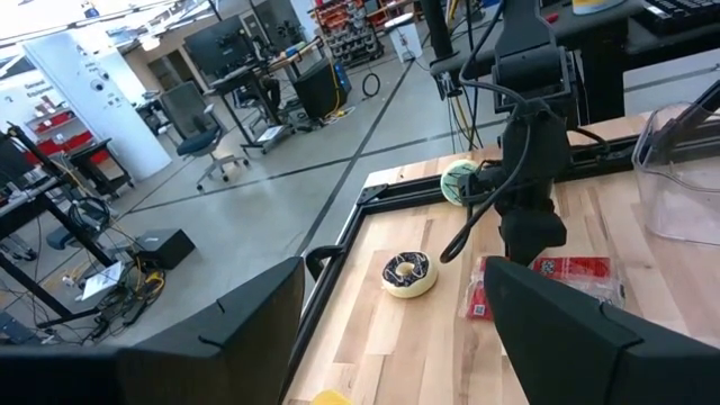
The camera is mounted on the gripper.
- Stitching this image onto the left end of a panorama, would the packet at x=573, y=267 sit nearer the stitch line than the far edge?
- yes
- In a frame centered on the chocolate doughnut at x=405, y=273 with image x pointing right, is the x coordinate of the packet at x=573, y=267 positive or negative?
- positive
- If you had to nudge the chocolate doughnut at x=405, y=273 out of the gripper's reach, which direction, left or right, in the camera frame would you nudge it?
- right
